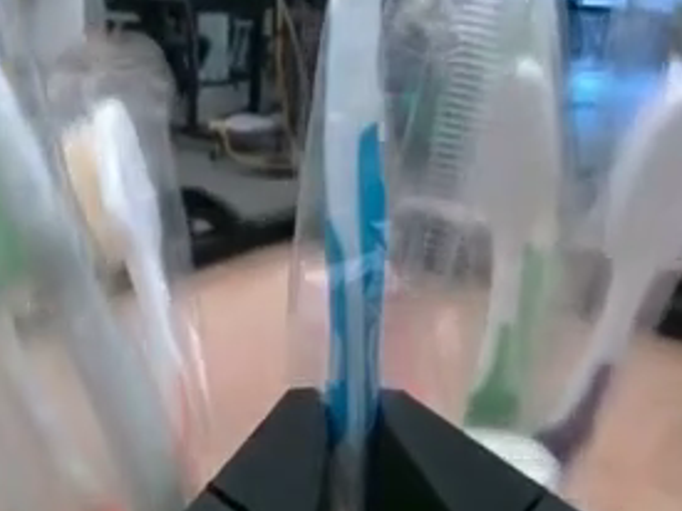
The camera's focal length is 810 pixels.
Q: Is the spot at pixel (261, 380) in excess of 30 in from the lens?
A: no
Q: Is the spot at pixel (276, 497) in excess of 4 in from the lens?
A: no
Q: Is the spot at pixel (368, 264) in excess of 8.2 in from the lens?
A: no
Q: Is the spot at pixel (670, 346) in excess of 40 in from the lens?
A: no
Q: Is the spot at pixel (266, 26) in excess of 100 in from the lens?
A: yes
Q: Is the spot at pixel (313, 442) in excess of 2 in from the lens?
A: yes
